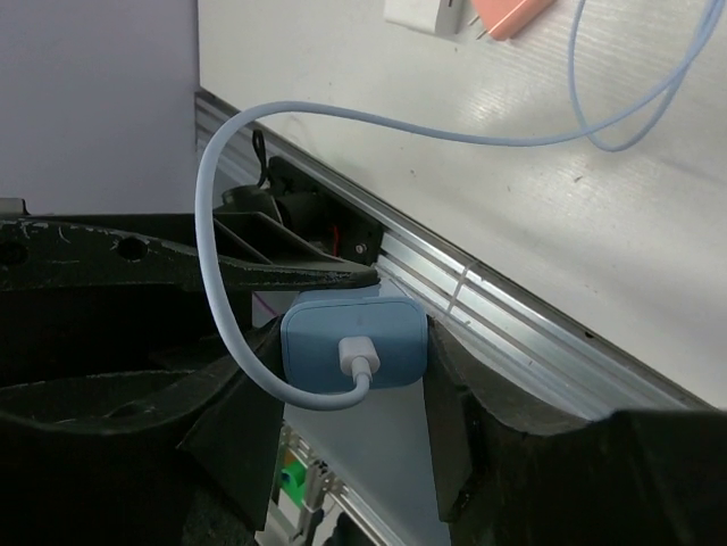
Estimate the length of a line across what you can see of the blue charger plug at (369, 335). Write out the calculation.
Real size ≈ 4.1 cm
Opposite edges: (282, 343), (426, 330)
Apparent size = √((426 - 282)² + (343 - 330)²) = 145 px
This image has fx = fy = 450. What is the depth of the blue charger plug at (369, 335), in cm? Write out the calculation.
Depth = focal length · real size / apparent size = 450 · 4.1 / 145 = 12.7 cm
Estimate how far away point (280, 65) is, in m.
0.53
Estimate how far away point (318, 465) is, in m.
0.79
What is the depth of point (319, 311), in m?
0.13
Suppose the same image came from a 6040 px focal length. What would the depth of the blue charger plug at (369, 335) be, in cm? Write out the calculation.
Depth = focal length · real size / apparent size = 6040 · 4.1 / 145 = 170.8 cm
